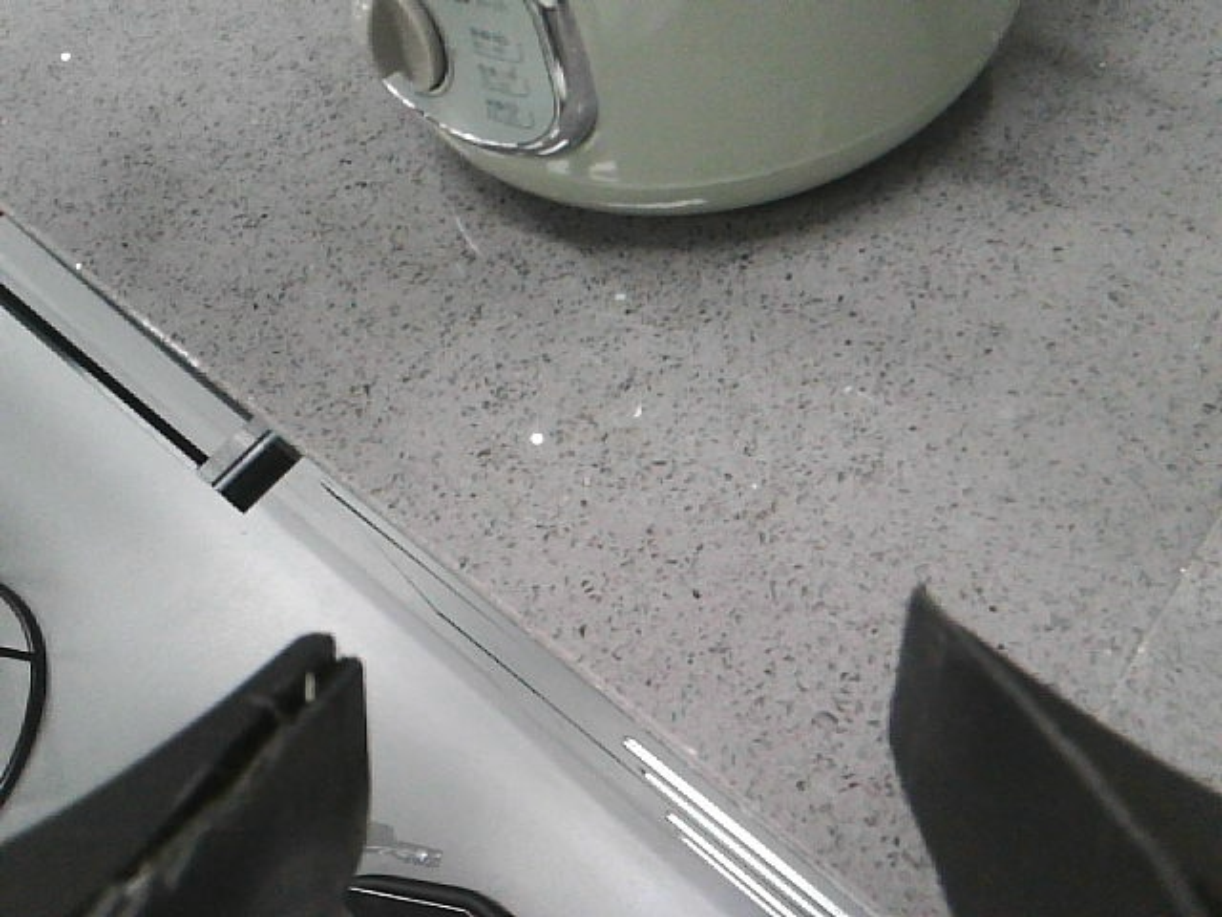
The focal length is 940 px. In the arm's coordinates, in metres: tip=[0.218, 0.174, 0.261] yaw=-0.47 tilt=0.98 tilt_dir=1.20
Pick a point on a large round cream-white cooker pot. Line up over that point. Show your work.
Large round cream-white cooker pot: pixel (638, 106)
Going straight down, the gripper lands at: (717, 898)
Error right in the picture ≈ -0.001 m
Error up in the picture ≈ 0.208 m
Picture right, in the arm's axes = (cos(yaw), sin(yaw)) = (cos(-0.47), sin(-0.47)) = (0.892, -0.453)
Picture up, in the arm's axes = (-sin(yaw), cos(yaw)) = (0.453, 0.892)
Move = error right * picture right + error up * picture up = -0.001 * (0.892, -0.453) + 0.208 * (0.453, 0.892) = (0.093, 0.186) m
Target = tip + move = (0.218, 0.174) + (0.093, 0.186) = (0.311, 0.360) m
Distance to move = sqrt(0.093^2 + 0.186^2) = 0.208 m
Lined up to begin with (within 0.02 m)? 0.208 >= 0.02, so no
